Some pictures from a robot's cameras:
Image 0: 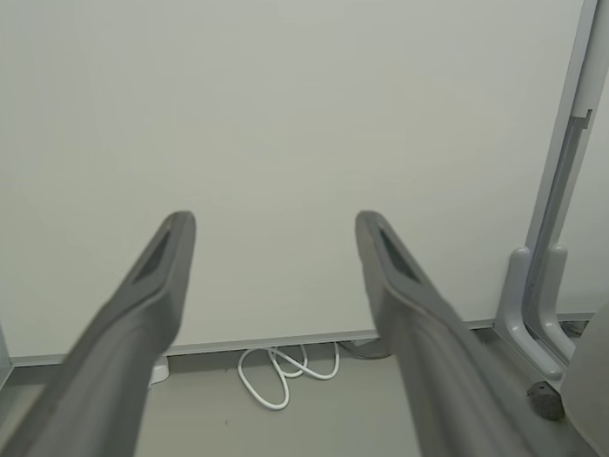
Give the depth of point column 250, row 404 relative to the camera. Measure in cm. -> Approximately 76.8 cm
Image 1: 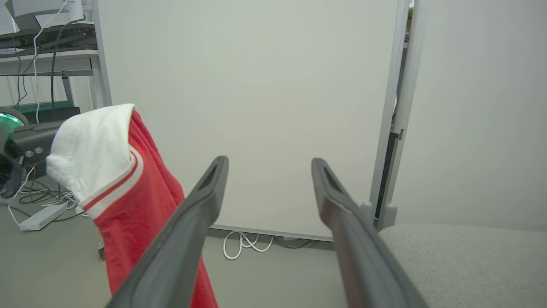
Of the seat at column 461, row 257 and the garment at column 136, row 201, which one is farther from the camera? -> The seat
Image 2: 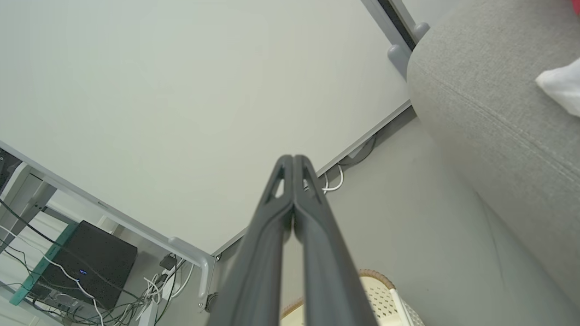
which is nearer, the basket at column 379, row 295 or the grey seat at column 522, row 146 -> The grey seat
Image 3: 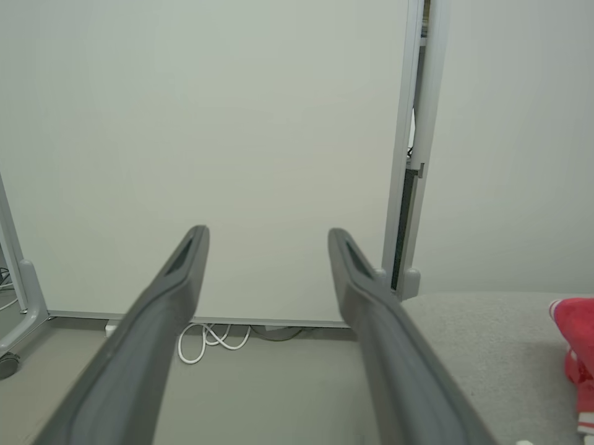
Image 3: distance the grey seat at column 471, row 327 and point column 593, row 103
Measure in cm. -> Approximately 58.8 cm
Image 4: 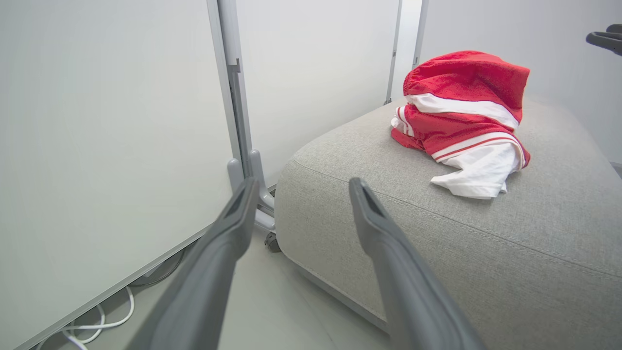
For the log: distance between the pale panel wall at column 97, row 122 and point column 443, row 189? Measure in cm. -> Approximately 58.1 cm
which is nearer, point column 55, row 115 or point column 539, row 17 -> Point column 55, row 115
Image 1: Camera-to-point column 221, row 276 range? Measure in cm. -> Approximately 71.4 cm
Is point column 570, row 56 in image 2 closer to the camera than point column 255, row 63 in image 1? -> Yes
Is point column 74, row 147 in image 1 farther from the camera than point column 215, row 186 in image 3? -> No
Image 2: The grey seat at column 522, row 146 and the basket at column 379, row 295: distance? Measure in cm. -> Approximately 34.8 cm
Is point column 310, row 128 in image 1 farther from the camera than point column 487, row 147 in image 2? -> Yes
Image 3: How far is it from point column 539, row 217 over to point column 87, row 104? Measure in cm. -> Approximately 106.0 cm
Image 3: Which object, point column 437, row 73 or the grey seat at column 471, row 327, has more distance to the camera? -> Point column 437, row 73
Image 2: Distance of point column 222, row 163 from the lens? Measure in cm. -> Approximately 82.6 cm
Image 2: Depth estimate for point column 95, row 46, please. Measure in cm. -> Approximately 61.7 cm
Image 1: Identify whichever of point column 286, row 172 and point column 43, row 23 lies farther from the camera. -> Point column 43, row 23
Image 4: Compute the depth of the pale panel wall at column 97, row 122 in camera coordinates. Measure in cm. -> Approximately 41.0 cm
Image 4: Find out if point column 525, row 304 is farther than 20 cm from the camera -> Yes
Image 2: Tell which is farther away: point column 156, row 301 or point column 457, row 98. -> Point column 156, row 301
